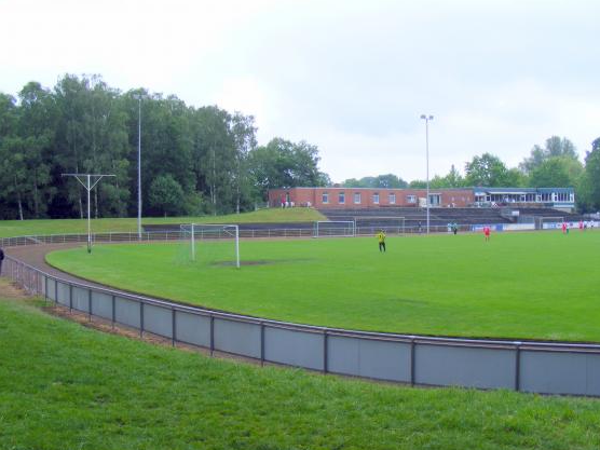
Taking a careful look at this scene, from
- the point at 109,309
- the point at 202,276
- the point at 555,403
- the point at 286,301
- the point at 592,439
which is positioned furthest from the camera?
the point at 202,276

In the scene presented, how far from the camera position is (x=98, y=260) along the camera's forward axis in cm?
4405

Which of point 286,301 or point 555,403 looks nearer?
point 555,403

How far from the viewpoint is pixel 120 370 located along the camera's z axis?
32.6ft

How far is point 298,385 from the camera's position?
909 centimetres

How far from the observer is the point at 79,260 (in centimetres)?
4400

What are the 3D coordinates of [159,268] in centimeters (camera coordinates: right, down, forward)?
(-772, 237, 3798)

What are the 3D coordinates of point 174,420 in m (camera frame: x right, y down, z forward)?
(-1.36, 2.12, 7.52)

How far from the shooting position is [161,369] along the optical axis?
398 inches

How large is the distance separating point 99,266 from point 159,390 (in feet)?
106

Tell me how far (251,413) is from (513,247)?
48.2m

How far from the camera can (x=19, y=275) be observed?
3053 cm

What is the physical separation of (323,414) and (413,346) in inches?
111

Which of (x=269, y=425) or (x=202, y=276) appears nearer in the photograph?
(x=269, y=425)

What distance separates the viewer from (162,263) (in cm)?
4114

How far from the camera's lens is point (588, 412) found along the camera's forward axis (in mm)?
7557

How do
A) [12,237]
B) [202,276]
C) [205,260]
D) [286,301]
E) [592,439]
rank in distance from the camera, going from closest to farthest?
1. [592,439]
2. [286,301]
3. [202,276]
4. [205,260]
5. [12,237]

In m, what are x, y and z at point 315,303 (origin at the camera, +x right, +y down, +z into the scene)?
(0.52, 2.61, 22.90)

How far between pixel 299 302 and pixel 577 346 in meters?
14.4

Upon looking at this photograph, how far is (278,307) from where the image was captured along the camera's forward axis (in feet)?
73.0

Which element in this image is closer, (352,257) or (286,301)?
(286,301)

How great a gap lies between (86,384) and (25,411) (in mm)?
1467

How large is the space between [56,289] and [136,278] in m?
9.55
